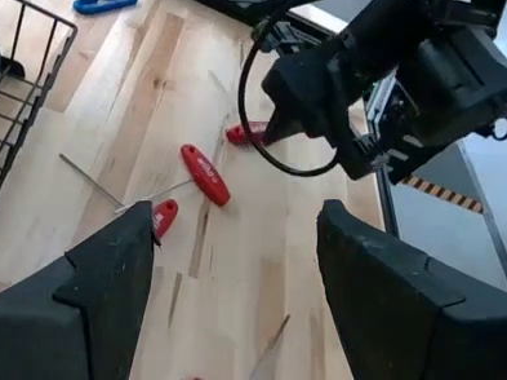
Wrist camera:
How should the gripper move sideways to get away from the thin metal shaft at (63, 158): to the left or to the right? right
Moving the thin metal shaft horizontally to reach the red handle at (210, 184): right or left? right
